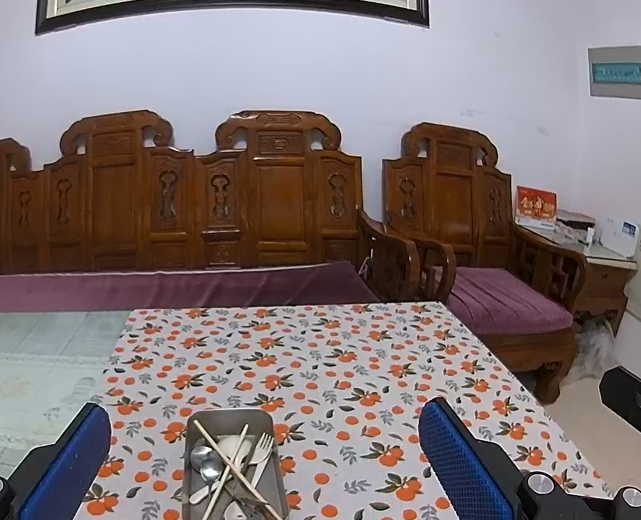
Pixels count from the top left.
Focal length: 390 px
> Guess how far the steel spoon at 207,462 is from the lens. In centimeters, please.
~44.8 centimeters
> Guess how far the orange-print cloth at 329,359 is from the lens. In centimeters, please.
~76.3 centimeters
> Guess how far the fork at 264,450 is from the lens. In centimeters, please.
~48.9 centimeters
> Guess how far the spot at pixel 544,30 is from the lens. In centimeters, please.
~162.4 centimeters
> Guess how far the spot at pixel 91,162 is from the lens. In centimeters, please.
~140.9 centimeters
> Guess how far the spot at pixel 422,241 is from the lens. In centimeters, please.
~124.8 centimeters
